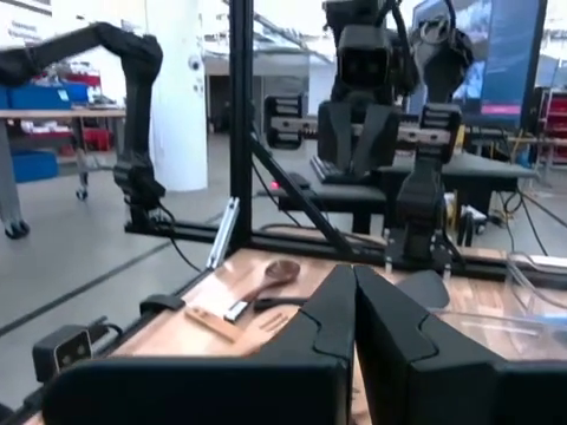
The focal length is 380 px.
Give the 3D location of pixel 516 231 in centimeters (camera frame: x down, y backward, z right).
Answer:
(19.2, -359.8, 230.2)

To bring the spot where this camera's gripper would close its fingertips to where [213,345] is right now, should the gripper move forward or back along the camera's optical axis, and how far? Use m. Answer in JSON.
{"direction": "forward", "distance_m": 0.381}

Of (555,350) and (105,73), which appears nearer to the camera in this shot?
(555,350)

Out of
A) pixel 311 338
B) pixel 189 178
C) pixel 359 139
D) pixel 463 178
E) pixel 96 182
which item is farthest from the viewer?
pixel 96 182

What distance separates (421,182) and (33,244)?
3.27m

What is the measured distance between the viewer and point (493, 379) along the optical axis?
3.4 centimetres

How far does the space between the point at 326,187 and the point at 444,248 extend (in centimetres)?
45.1

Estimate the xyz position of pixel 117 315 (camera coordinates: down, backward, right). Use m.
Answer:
(0.553, -2.136, -0.881)

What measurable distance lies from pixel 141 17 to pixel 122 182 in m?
4.19

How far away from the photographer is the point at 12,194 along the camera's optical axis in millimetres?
3223

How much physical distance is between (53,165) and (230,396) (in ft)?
14.22

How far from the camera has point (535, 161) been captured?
5.13 m

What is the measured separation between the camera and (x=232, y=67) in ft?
2.35

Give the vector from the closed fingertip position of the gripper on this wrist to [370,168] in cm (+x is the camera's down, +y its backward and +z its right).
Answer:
(-5.8, -22.6, 5.7)

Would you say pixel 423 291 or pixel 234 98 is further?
pixel 234 98

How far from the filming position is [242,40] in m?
0.70

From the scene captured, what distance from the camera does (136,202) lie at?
879 millimetres

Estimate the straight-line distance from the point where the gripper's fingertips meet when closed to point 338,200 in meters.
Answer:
0.94

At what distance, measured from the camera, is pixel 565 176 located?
17.024ft

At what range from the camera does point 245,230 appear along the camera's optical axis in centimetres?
81.2

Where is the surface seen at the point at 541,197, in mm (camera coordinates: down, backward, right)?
(-202, -4933, 3516)

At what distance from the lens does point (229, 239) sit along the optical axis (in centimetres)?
79.7

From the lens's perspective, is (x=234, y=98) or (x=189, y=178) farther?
(x=189, y=178)

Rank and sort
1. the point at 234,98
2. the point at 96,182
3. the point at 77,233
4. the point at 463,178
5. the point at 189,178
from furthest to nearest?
the point at 96,182
the point at 189,178
the point at 77,233
the point at 463,178
the point at 234,98

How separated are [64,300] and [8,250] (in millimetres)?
1045

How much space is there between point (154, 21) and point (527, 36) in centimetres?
391.6

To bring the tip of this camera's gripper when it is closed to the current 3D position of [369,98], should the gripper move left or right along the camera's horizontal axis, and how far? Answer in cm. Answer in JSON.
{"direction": "right", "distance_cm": 6.1}
